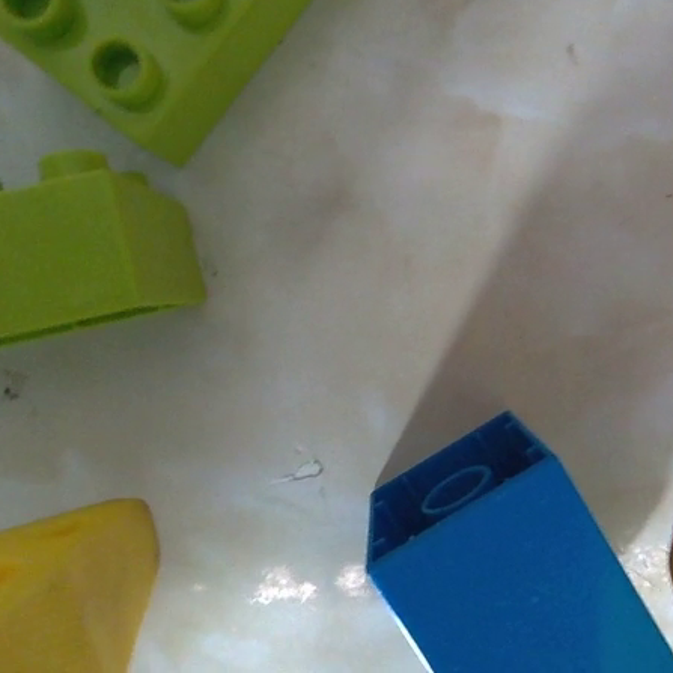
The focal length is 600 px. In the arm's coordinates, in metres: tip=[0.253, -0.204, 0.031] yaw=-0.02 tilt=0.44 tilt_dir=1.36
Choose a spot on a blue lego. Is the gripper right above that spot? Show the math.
Blue lego: pixel (517, 554)
Where the gripper would land: (413, 532)
Offset right in the picture ≈ 0.014 m
Offset up in the picture ≈ 0.001 m
Picture right, in the arm's axes = (cos(yaw), sin(yaw)) = (cos(-0.02), sin(-0.02)) = (1.000, -0.020)
Picture up, in the arm's axes = (-sin(yaw), cos(yaw)) = (0.020, 1.000)
Move = offset right × picture right + offset up × picture up = 0.014 × (1.000, -0.020) + 0.001 × (0.020, 1.000) = (0.014, 0.001) m
Goal = tip + move = (0.253, -0.204) + (0.014, 0.001) = (0.267, -0.203) m
Length of the move = √(0.014² + 0.001²) = 0.014 m
Lined up (within 0.02 m)? 0.014 < 0.02, so yes
